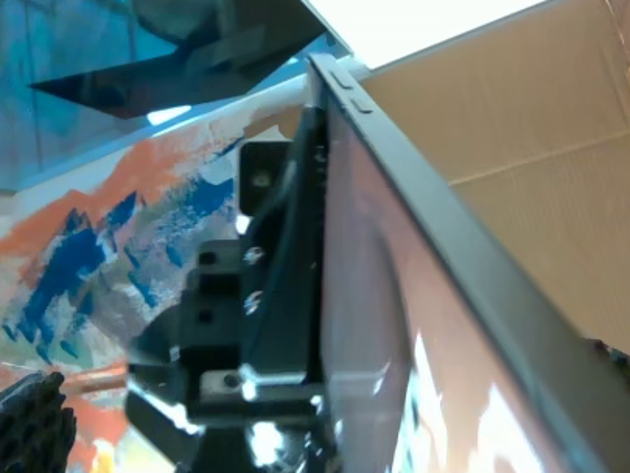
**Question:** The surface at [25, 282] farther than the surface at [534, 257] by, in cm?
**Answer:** about 39.1 centimeters

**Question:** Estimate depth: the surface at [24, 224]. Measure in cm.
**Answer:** about 112.5 centimeters

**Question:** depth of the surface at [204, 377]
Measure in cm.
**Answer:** about 17.3 centimeters

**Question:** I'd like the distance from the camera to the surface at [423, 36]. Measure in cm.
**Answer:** about 77.8 centimeters

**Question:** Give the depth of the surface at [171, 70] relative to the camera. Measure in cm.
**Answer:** about 79.0 centimeters

